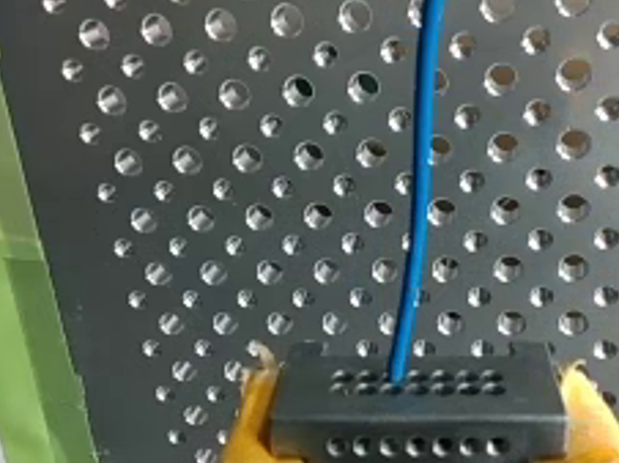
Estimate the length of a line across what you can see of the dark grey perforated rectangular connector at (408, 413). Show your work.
Actual size ≈ 4.0 cm
Edge pixels: (272, 413), (562, 413)
Apparent size = 562 − 272 = 290 px
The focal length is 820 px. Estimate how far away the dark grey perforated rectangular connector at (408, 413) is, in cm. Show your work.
Distance = focal length × actual size / apparent size = 820 × 4.0 / 290 = 11.3 cm
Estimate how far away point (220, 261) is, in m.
0.277
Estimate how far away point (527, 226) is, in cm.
25.4
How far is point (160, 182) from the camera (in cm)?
26.6
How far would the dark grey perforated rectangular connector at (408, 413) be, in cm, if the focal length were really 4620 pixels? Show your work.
Distance = focal length × actual size / apparent size = 4620 × 4.0 / 290 = 63.7 cm
